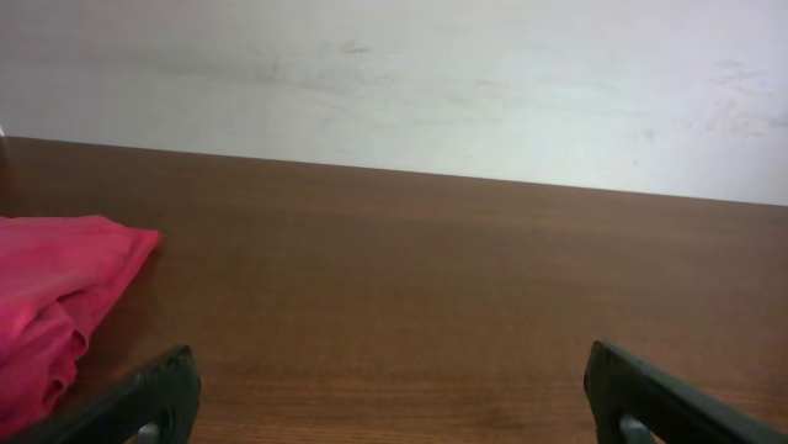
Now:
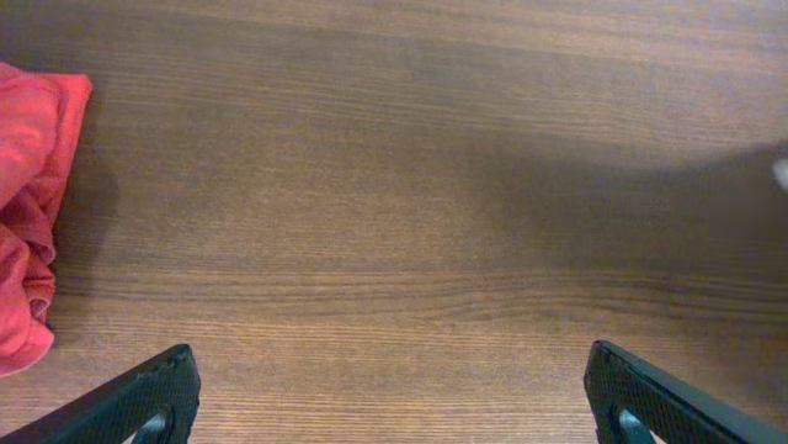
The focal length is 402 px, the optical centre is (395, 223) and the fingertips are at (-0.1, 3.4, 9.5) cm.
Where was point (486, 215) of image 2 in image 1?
[498, 336]
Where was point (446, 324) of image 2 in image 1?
[475, 432]
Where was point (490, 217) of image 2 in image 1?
[502, 338]
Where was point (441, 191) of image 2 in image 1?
[454, 318]
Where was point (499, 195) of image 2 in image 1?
[510, 321]
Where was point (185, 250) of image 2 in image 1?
[209, 358]
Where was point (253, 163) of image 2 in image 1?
[282, 294]
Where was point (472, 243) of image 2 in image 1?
[487, 358]
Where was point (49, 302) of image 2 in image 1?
[65, 388]
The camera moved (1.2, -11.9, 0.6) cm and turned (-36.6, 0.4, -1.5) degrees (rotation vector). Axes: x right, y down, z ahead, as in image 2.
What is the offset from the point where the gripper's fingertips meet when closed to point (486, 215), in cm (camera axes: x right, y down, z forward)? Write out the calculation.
In image 1: (498, 336)
Lens distortion: small
Without the rotation = (498, 336) rotated by (36.6, -0.4, 1.5) degrees = (498, 72)
Parallax in y = 72 - 215 = -143 px
Pixels from centre = 72 - 223 = -151 px
Depth = (focal length * move down - pixels from centre * move ahead) / parallax = (402 * (-11.9) - (-151) * 0.6) / (-143) = (-4783.8 - (-90.6)) / (-143) = -4693.2 / (-143) = 32.8 cm
Right of the camera = (x - centre x) * depth / focal length = (486 - 395) * 32.8 / 402 = 7.4 cm
Down from the camera = (y - centre y) * depth / focal length = (215 - 223) * 32.8 / 402 = -0.7 cm
Offset = (right, down, depth) - fingertips = (7.4, -0.7, 32.8) - (-0.1, 3.4, 9.5) = (7.5, -4.1, 23.3) cm
Between the fingers? no
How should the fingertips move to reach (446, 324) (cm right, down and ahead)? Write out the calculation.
In image 1: (475, 432)
Lens distortion: small
Without the rotation = (475, 432) rotated by (36.6, -0.4, 1.5) degrees = (462, 160)
Parallax in y = 160 - 324 = -164 px
Pixels from centre = 160 - 223 = -63 px
Depth = (focal length * move down - pixels from centre * move ahead) / parallax = (402 * (-11.9) - (-63) * 0.6) / (-164) = (-4783.8 - (-37.8)) / (-164) = -4746 / (-164) = 28.9 cm
Right of the camera = (x - centre x) * depth / focal length = (446 - 395) * 28.9 / 402 = 3.7 cm
Down from the camera = (y - centre y) * depth / focal length = (324 - 223) * 28.9 / 402 = 7.3 cm
Offset = (right, down, depth) - fingertips = (3.7, 7.3, 28.9) - (-0.1, 3.4, 9.5) = (3.8, 3.9, 19.4) cm
Between the fingers? no
